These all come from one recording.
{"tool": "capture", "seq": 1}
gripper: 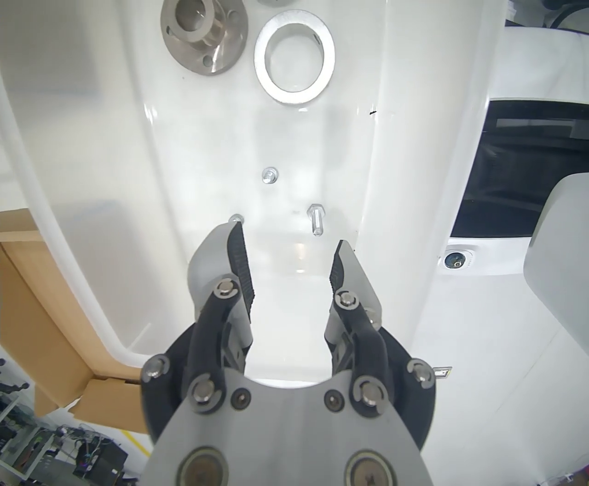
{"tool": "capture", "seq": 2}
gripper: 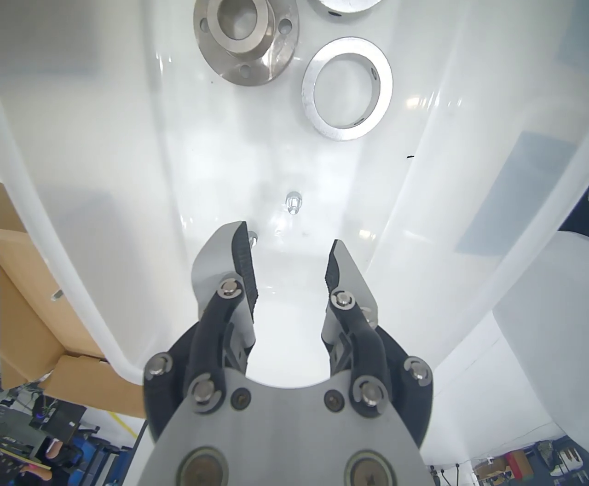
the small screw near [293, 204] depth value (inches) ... 6.8
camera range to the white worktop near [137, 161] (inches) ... 6.4
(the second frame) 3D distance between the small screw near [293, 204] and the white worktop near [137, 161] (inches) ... 4.8
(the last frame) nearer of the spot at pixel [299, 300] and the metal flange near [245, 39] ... metal flange near [245, 39]
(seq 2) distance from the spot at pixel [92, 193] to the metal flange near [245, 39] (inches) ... 6.6
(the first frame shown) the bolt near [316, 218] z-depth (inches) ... 7.5
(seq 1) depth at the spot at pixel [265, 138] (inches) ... 6.5
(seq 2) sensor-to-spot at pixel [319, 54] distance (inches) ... 4.4
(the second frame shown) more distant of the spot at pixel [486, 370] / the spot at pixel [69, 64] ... spot at pixel [486, 370]
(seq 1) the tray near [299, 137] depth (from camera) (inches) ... 6.5
